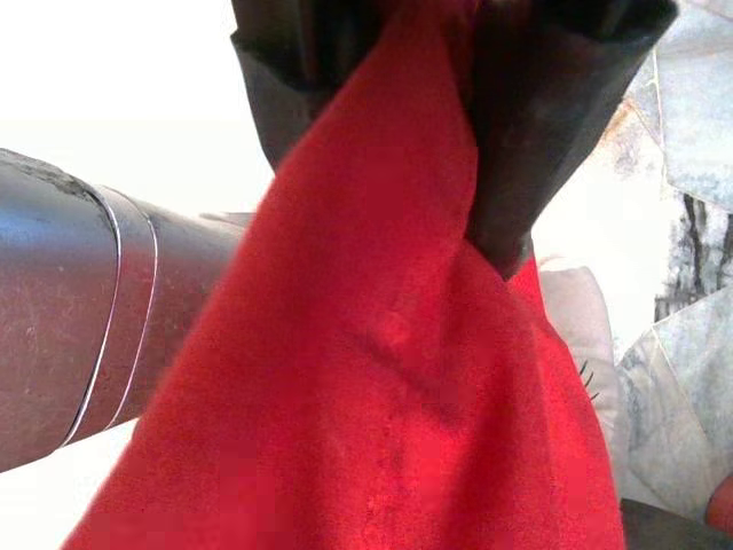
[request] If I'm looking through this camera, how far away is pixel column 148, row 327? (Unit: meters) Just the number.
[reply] 0.143
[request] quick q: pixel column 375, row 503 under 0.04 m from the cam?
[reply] No
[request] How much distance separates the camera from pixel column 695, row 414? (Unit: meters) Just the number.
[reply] 0.701
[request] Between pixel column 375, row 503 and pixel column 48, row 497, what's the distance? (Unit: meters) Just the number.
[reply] 0.769
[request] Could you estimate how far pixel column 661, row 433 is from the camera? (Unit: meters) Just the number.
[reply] 0.698
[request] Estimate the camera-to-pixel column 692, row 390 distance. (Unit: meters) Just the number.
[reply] 0.701
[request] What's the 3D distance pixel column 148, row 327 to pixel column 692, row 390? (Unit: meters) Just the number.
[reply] 0.816
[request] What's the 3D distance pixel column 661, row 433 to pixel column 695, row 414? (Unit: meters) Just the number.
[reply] 0.064
